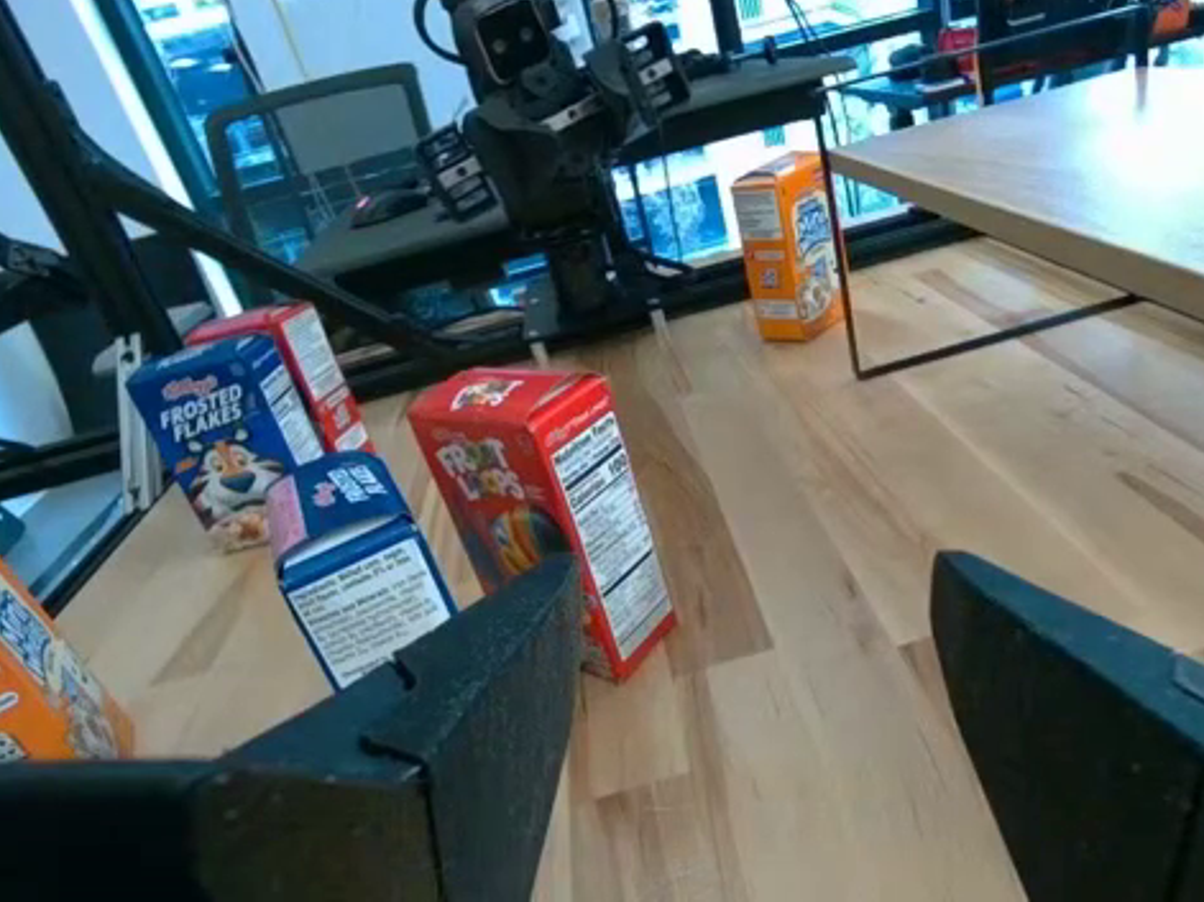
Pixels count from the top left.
Going by the picture alone, is the blue cereal box at (369, 599) up or down from the orange box at (783, 213)? Select one.
1. up
2. down
=> 2
For moving the blue cereal box at (369, 599) to the red box at (515, 430), state the direction in the image: up or down.
1. up
2. down
=> 1
to bring the orange box at (783, 213) to the blue cereal box at (369, 599), closer to camera or farther from camera?
1. farther
2. closer
=> 2
To place the orange box at (783, 213) at the red box at (515, 430), which direction across the image would it travel, left or right?
1. left
2. right
=> 1
Across the image, toward the orange box at (783, 213), which way does the blue cereal box at (369, 599) need to go? Left or right?
1. right
2. left
=> 1
With the orange box at (783, 213) as the destination, does the red box at (515, 430) travel closer to the camera or farther from the camera?
1. farther
2. closer
=> 1
